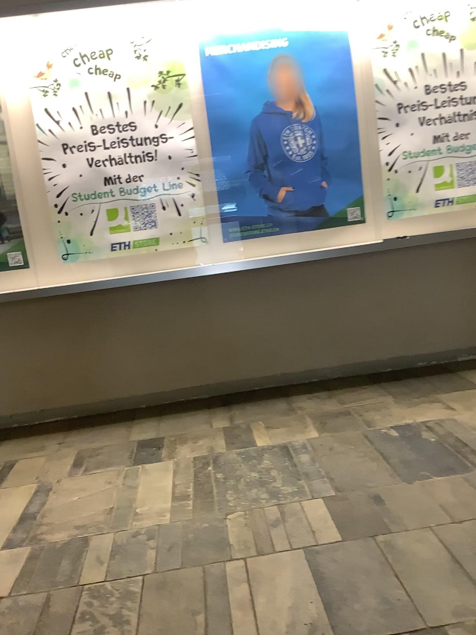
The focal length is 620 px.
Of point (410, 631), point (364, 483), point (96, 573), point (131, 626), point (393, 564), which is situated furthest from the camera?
point (364, 483)

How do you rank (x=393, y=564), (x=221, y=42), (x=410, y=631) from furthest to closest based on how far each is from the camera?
(x=221, y=42), (x=393, y=564), (x=410, y=631)

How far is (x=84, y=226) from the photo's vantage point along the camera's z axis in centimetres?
343

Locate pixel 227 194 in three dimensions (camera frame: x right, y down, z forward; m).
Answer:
(-0.06, -0.69, 3.49)

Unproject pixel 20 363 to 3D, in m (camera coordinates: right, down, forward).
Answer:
(-1.25, 0.26, 3.56)

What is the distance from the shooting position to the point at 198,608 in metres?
1.68

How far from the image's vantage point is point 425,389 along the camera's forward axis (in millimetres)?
3301

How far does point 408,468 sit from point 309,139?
195 centimetres

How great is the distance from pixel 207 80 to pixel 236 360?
1586 mm

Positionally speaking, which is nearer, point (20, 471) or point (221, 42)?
point (20, 471)

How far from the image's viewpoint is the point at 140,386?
365 centimetres

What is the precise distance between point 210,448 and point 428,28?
101 inches

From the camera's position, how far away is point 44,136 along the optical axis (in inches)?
132

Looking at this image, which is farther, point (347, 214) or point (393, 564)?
point (347, 214)

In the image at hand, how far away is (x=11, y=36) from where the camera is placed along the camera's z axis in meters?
3.25

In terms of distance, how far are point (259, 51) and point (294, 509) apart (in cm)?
245

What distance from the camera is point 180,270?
343 cm

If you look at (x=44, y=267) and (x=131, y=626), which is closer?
(x=131, y=626)

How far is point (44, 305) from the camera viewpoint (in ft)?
11.6

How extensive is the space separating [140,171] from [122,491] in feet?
5.80

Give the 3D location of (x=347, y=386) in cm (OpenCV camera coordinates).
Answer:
(62, 40, 355)

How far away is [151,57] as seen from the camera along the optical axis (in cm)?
333

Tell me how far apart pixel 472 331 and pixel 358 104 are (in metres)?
1.51
